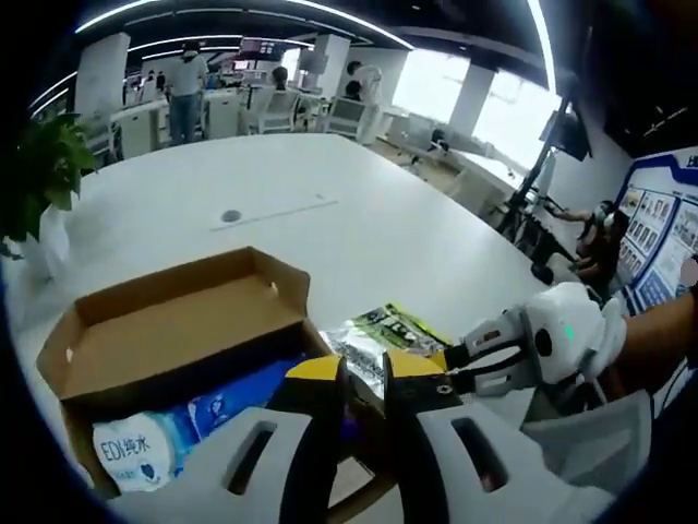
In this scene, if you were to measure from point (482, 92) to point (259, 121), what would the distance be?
436.0cm

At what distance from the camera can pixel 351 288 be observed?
1.128 feet

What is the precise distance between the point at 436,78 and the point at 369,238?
18.049 ft

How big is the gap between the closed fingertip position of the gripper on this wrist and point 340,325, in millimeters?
173

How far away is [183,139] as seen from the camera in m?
1.836

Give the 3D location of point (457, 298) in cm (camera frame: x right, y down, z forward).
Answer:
(17.7, 8.1, 38.4)

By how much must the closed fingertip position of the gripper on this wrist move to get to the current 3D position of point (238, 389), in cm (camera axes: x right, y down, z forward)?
(-9.7, 6.1, 2.3)

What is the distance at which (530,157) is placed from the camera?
10.772 feet

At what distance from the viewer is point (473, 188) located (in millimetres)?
2106

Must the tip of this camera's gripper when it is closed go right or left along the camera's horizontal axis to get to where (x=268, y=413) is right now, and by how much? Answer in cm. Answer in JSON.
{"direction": "left", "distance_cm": 2.7}

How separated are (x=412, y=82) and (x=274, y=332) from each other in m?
5.963

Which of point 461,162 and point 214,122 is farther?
point 214,122

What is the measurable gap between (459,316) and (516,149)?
476.0cm

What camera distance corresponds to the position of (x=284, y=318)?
0.613 feet

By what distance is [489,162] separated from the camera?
2396mm

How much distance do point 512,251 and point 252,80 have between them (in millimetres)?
3514

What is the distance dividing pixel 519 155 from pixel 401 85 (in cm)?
320.3

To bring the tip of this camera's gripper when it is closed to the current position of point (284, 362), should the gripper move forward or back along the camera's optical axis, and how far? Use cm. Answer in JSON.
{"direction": "forward", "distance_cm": 5.9}

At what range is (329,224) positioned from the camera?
453 millimetres

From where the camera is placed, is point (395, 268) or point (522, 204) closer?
point (395, 268)

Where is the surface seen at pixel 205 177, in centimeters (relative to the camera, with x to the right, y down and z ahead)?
(-39.6, -19.6, 47.9)

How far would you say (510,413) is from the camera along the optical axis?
0.223m

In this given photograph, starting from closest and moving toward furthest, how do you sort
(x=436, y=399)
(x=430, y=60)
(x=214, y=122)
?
(x=436, y=399), (x=214, y=122), (x=430, y=60)

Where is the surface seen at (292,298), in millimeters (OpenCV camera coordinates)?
(-61, 42, 206)

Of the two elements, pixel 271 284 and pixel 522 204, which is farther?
pixel 522 204

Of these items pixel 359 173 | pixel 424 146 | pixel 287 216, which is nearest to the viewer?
pixel 287 216

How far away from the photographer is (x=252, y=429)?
0.048 meters
